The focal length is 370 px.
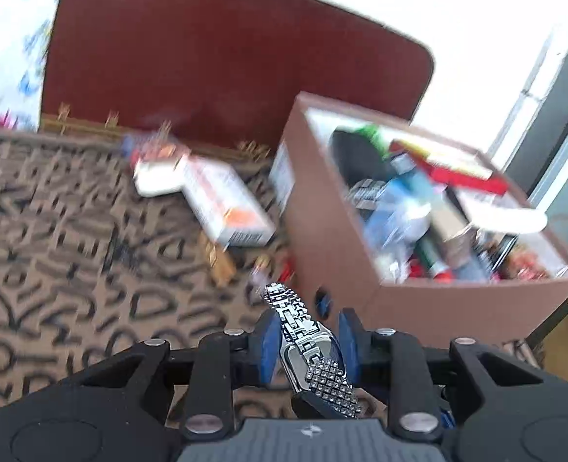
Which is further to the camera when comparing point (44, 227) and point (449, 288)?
point (44, 227)

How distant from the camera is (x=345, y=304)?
241mm

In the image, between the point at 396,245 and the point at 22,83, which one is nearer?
the point at 396,245

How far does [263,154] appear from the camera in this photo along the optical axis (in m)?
0.480

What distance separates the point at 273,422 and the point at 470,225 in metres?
0.332

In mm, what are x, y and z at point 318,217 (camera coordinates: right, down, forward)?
(28, -11, 295)

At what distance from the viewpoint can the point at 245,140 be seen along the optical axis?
46.6 cm

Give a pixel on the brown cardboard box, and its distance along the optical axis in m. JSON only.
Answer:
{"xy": [330, 240], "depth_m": 0.270}

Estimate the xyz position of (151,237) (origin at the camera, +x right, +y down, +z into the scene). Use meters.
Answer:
(-0.126, 0.006, 0.328)

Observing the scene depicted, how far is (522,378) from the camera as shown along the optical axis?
70 mm

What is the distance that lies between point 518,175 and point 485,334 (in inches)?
71.96

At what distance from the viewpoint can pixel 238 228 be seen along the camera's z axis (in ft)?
1.079

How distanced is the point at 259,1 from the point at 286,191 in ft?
0.731

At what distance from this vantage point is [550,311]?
325 millimetres

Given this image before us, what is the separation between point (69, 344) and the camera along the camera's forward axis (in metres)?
0.226

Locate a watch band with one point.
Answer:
(303, 340)

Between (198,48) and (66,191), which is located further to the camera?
(198,48)

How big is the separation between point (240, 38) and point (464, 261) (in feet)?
1.115

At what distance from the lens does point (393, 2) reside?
0.398 meters
